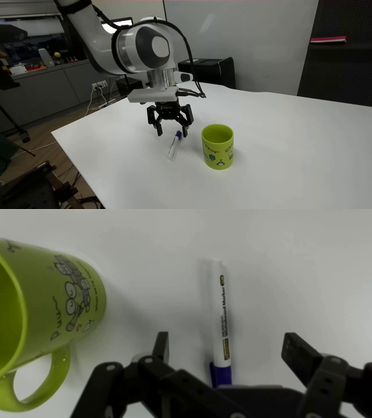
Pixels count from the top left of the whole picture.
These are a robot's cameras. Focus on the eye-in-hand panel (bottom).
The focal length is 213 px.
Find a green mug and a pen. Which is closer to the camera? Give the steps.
Green mug: at (55, 296), depth ≈ 13.0 cm
Pen: at (221, 319), depth ≈ 18.8 cm
Depths: 13.0 < 18.8
Answer: green mug
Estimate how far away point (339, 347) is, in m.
0.20
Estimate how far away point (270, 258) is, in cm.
18.9
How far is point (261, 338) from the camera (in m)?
0.20
